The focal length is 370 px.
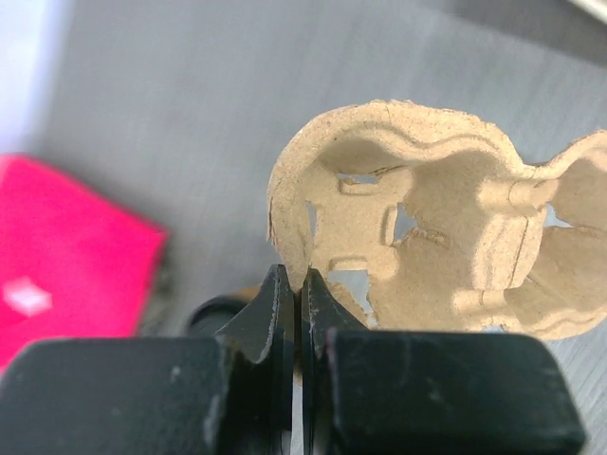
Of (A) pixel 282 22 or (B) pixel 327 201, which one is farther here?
(A) pixel 282 22

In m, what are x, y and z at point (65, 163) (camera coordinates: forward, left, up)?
(0.436, 0.282, 0.078)

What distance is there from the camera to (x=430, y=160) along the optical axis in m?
0.129

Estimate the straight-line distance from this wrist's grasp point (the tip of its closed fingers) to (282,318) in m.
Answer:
0.057

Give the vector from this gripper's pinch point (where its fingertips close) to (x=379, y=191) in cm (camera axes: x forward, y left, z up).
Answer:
(1.9, -3.7, 3.6)

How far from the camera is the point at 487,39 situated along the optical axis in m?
0.305

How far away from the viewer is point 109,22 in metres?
0.396

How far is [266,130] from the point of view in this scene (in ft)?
1.201

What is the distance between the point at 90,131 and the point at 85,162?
36 millimetres

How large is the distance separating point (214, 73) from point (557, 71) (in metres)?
0.304

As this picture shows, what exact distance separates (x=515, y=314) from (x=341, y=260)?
86 mm

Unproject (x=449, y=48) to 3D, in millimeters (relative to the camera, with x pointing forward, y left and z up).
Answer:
(314, -123, 154)

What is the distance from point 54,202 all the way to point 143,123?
0.406 feet

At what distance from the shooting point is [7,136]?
40.1 cm

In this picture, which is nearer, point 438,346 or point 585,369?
point 438,346

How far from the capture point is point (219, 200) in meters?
0.390

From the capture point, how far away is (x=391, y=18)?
323mm

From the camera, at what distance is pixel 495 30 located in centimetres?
30.3

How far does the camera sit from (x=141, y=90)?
0.397 meters

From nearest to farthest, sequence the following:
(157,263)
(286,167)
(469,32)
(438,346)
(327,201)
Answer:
(438,346) → (286,167) → (327,201) → (469,32) → (157,263)

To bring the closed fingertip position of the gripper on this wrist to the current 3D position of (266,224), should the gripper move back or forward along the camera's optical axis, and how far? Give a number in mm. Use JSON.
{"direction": "forward", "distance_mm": 231}

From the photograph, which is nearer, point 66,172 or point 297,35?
point 297,35

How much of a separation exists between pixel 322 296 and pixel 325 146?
46mm

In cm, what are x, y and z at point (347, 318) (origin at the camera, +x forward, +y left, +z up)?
(9.2, -1.1, -2.2)

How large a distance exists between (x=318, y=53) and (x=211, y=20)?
0.117m

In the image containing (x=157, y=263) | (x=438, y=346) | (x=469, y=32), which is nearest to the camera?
(x=438, y=346)

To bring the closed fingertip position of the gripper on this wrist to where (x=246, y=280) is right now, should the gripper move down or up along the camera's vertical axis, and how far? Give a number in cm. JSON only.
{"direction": "down", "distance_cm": 3.5}
